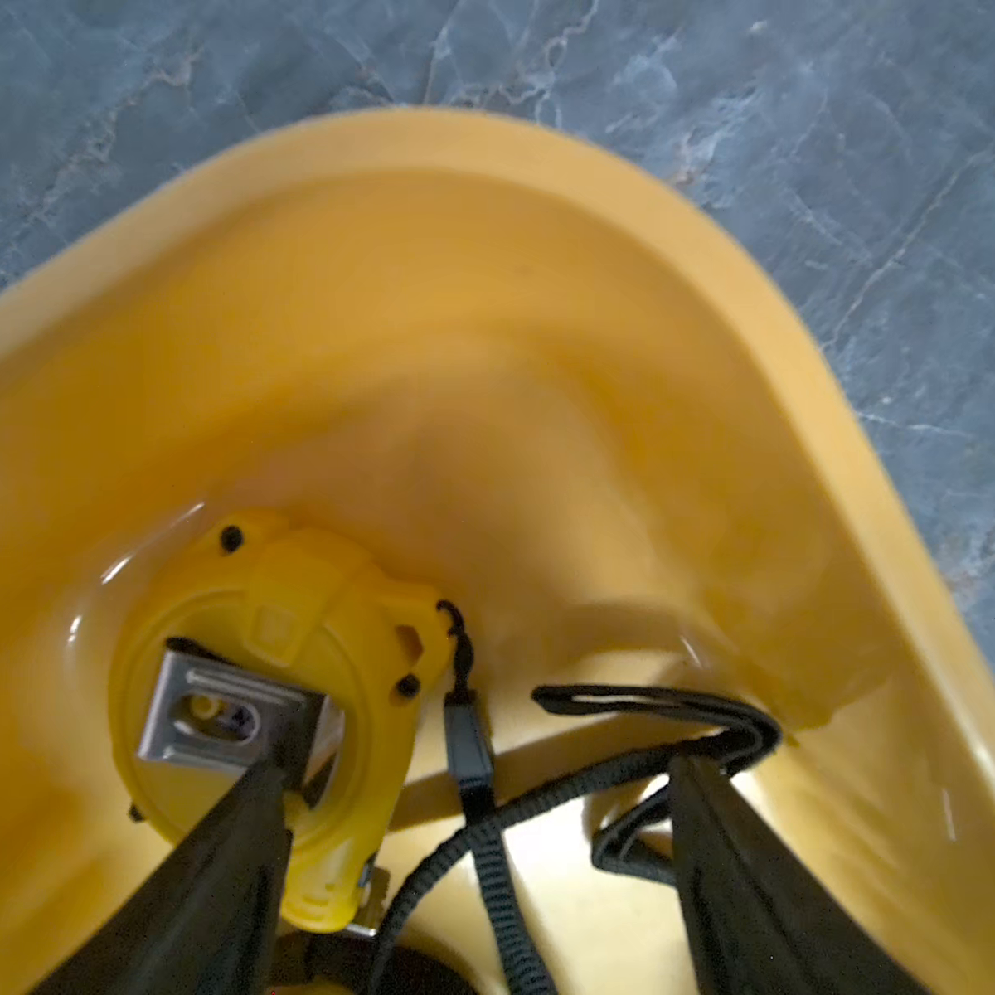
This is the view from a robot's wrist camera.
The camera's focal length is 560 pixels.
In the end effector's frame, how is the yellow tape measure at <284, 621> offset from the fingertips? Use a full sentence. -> The fingertips will meet the yellow tape measure at <284, 621> after a gripper-frame move of 0.034 meters to the left, 0.021 meters up and 0.018 meters forward.
